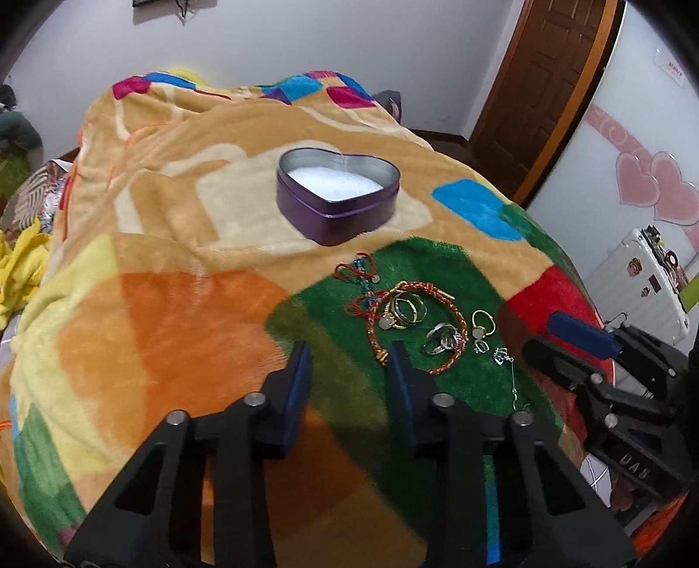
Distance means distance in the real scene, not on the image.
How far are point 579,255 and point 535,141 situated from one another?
0.998m

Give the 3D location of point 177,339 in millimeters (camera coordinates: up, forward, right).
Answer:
(-25, 98, -75)

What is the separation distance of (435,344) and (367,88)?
1.674 meters

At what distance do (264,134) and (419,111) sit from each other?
178.5cm

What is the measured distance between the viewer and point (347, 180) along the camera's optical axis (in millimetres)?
212

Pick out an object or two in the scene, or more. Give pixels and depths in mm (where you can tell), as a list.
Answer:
- white suitcase [642, 279]
- silver ring [439, 340]
- colourful plush blanket [183, 271]: 138 mm
- stone [478, 334]: 153 mm
- purple heart-shaped tin [338, 192]: 196 mm
- wooden door [542, 88]

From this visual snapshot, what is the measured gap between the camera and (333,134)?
0.930ft

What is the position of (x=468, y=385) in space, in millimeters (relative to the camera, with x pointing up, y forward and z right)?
(-57, 130, 65)

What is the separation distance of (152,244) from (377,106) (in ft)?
2.191

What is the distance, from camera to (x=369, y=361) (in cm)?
13.4

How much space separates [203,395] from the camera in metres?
0.085

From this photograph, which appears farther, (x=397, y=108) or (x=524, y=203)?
(x=397, y=108)

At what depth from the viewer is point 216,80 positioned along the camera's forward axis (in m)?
0.925

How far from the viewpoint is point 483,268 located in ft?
0.599

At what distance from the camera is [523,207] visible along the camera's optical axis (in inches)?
40.87

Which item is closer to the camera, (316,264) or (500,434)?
(500,434)

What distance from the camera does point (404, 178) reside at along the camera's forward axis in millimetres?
259

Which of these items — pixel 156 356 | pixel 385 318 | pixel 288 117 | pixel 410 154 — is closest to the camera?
pixel 156 356
